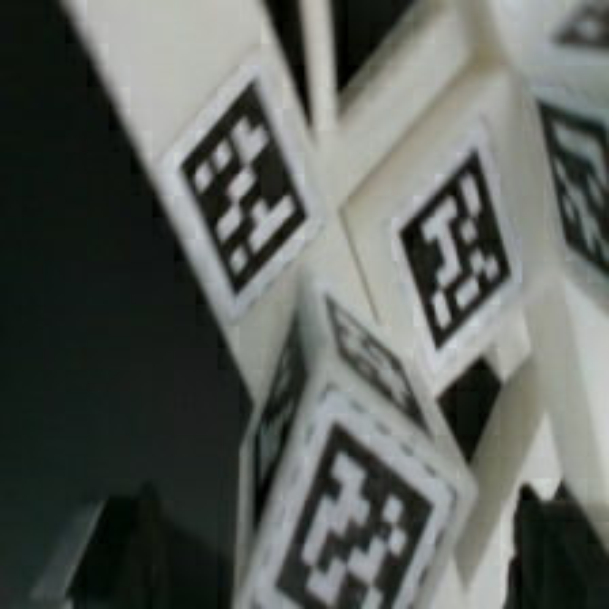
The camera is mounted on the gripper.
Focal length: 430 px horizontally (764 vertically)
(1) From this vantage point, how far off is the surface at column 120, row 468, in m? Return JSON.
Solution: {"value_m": 0.205}
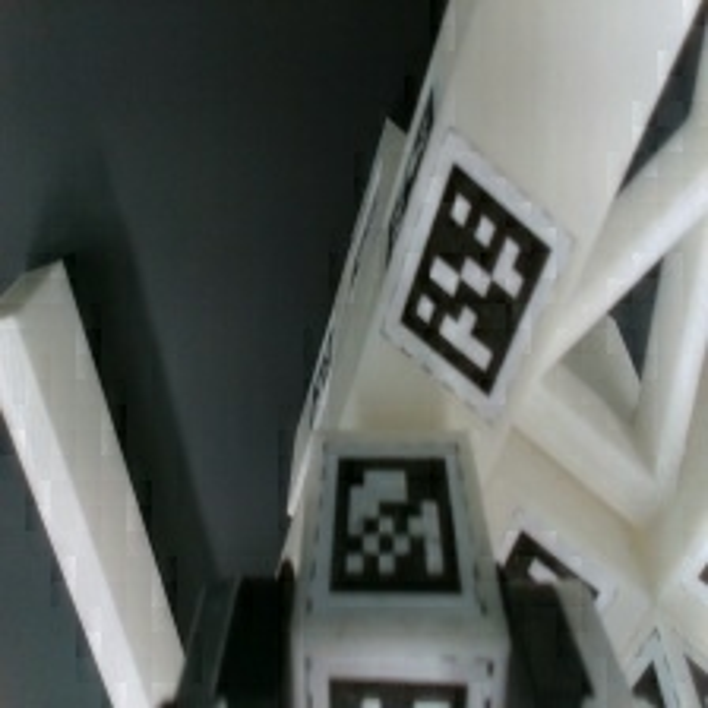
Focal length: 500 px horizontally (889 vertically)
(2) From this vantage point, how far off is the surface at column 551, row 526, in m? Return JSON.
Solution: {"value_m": 0.110}
